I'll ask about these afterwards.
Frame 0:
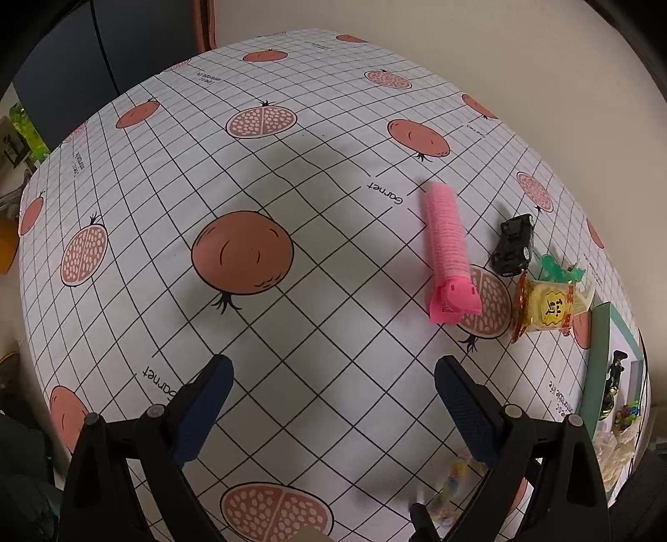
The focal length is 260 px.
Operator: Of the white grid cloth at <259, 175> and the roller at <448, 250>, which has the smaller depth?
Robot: The roller
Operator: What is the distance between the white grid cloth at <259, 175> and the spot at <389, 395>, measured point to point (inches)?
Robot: 7.3 in
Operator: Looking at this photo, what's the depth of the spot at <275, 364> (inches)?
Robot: 5.6 in
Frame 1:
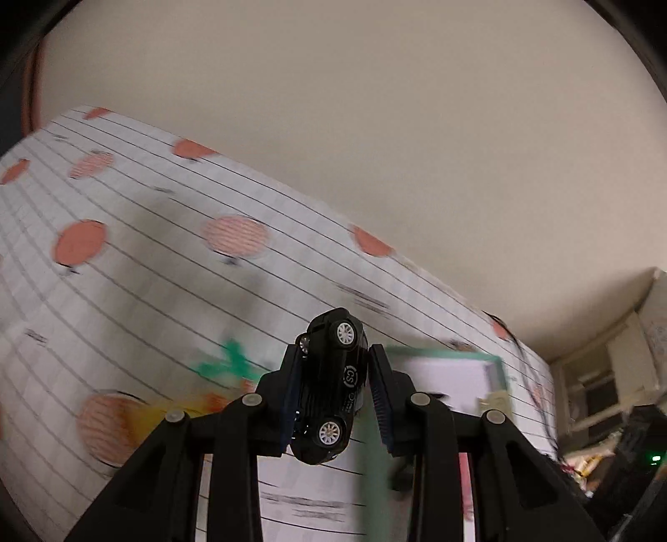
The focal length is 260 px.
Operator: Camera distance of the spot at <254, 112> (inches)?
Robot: 11.3 in
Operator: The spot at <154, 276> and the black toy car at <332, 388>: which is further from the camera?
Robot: The spot at <154, 276>
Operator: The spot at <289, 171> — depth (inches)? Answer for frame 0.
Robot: 7.5 in
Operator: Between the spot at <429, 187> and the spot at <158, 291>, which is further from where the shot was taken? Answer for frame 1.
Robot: The spot at <429, 187>
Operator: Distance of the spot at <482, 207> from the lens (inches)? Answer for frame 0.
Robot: 8.2 in
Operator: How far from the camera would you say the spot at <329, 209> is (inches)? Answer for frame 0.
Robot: 7.2 in
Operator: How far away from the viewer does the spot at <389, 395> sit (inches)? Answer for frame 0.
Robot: 5.7 in
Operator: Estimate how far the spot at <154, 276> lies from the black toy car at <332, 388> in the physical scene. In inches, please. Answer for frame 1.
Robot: 7.2 in
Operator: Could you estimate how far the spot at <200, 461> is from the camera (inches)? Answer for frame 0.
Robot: 4.6 in
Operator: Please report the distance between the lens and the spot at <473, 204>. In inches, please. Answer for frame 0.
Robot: 8.2 in
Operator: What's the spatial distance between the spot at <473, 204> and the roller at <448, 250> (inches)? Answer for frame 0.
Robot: 3.7 in
